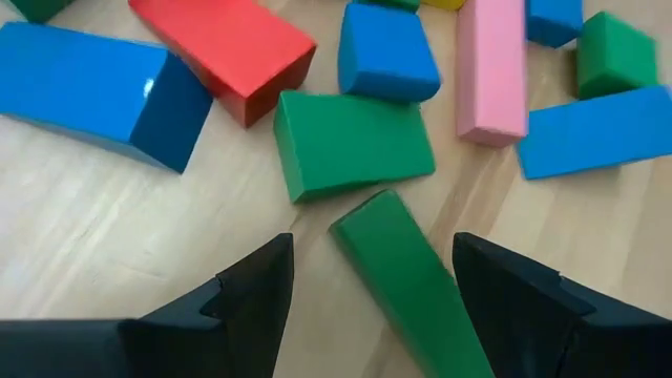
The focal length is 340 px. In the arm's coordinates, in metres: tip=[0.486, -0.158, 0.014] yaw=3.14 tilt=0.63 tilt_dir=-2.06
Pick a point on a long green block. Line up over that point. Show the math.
Long green block: at (408, 284)
Going straight down, the gripper lands at: (370, 252)
Error right in the image ~ 0.012 m
Error up in the image ~ -0.010 m
Image right, in the arm's axes = (cos(yaw), sin(yaw)) = (cos(3.14), sin(3.14)) = (-1.000, 0.002)
Image up, in the arm's axes = (-sin(yaw), cos(yaw)) = (-0.002, -1.000)
Move = error right * image right + error up * image up = 0.012 * (-1.000, 0.002) + (-0.010) * (-0.002, -1.000) = (-0.012, 0.010) m
New position = tip + move = (0.486, -0.158) + (-0.012, 0.010) = (0.474, -0.148) m
Length of the move = sqrt((-0.012)**2 + 0.010**2) = 0.016 m
Lined up already (within 0.02 m)? 0.016 < 0.02, so yes
